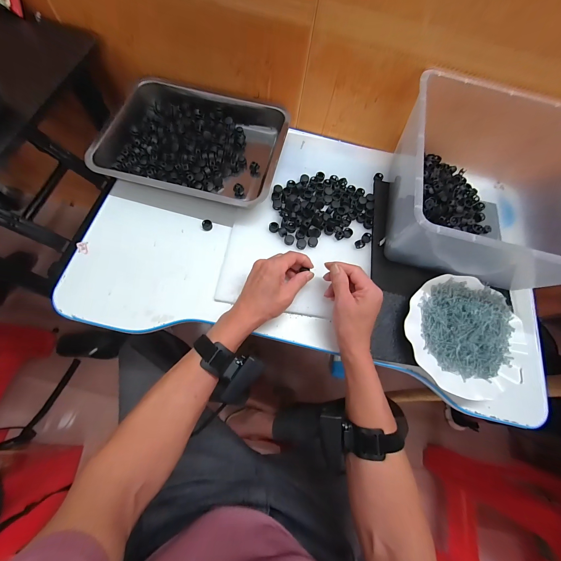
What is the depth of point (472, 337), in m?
0.380
